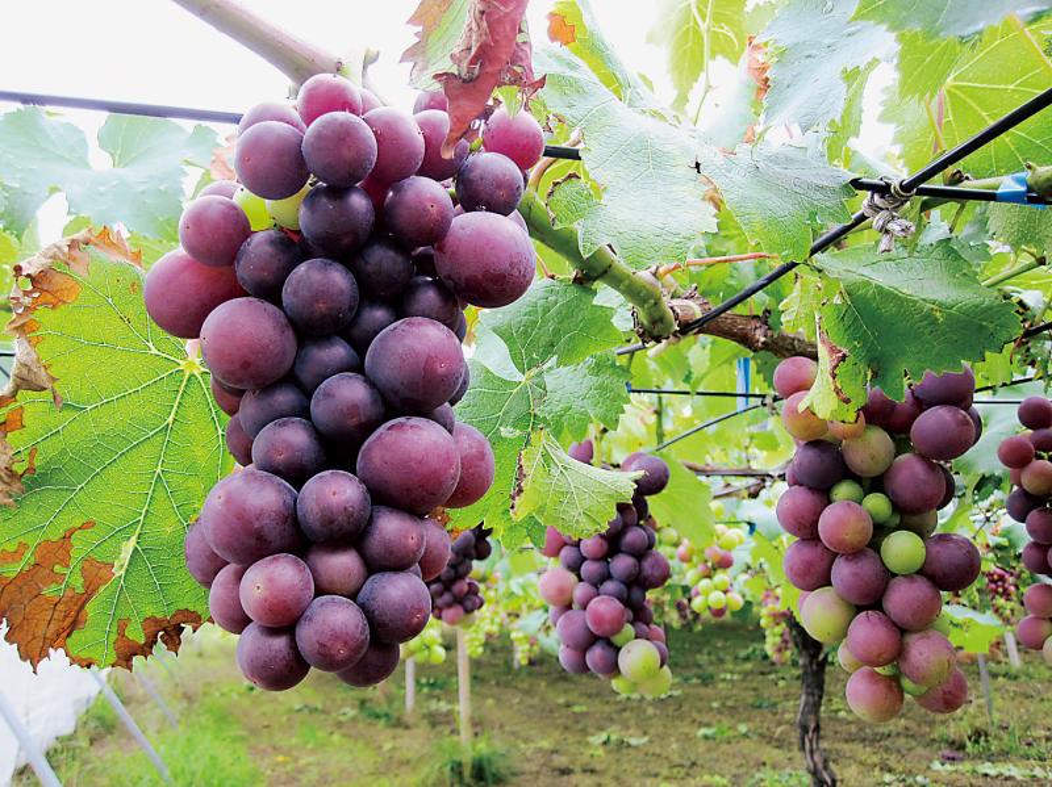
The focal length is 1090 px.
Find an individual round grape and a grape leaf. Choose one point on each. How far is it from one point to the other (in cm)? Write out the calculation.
Individual round grape: pixel (409, 464), depth ≈ 29.7 cm
Grape leaf: pixel (904, 319), depth ≈ 50.1 cm
Offset in the image plane ≈ 21.2 cm
Depth offset = 50.1 − 29.7 = 20.4 cm
Distance = √(offset in the image plane² + depth offset²) = √(21.2² + 20.4²) = 29.4 cm
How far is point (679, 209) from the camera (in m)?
0.377
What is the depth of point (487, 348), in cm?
51.9
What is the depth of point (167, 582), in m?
0.374
